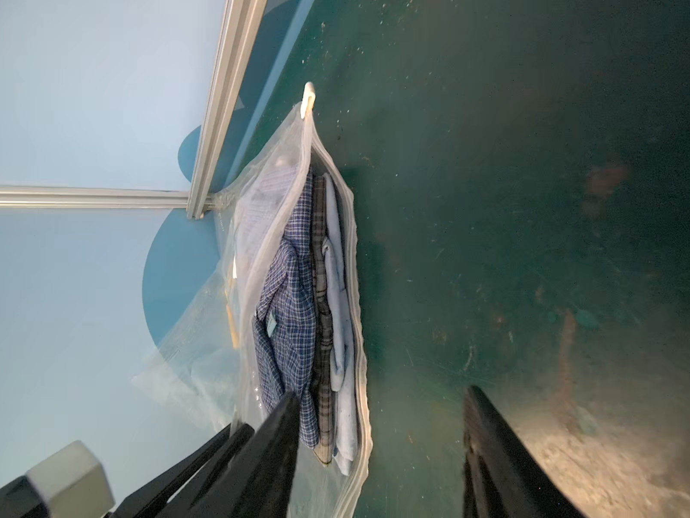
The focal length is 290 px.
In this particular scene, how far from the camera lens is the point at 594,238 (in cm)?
12.2

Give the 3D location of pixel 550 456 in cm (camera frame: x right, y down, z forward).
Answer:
(10.8, 9.6, 14.4)

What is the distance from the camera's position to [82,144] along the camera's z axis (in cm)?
57.0

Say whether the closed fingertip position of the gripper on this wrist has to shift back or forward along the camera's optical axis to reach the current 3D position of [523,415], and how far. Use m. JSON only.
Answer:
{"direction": "forward", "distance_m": 0.059}

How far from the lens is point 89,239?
0.74 m

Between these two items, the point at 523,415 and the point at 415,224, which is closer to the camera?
the point at 523,415

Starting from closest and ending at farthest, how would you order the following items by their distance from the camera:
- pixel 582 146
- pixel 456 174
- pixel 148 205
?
pixel 582 146, pixel 456 174, pixel 148 205

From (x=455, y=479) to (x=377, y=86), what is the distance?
0.29 meters

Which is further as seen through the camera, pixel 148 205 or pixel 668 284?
pixel 148 205

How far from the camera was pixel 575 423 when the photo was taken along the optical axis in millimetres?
134

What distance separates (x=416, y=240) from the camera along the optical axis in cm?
21.5

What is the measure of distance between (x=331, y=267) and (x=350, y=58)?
187 millimetres

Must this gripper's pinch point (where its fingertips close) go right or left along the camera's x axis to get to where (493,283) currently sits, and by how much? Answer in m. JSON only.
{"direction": "right", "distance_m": 0.079}

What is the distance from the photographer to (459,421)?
191 mm

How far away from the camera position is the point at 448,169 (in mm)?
187

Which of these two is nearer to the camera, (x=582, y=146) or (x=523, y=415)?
(x=582, y=146)

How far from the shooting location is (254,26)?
31.2 cm

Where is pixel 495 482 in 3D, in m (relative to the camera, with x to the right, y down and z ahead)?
(0.034, 0.047, 0.064)

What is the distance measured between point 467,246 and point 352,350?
6.40 inches

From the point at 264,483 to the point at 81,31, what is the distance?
1.678 ft

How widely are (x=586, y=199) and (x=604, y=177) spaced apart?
0.01 metres

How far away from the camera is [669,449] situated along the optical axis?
0.11 meters

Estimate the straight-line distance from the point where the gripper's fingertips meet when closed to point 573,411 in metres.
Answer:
0.11

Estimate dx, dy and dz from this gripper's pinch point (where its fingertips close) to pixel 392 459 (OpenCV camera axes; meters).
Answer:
(0.034, 0.114, 0.159)

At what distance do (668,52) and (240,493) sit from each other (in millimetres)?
193

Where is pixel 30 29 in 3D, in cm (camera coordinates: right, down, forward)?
(-35.6, -24.4, 35.6)

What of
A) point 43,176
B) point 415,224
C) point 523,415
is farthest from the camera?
point 43,176
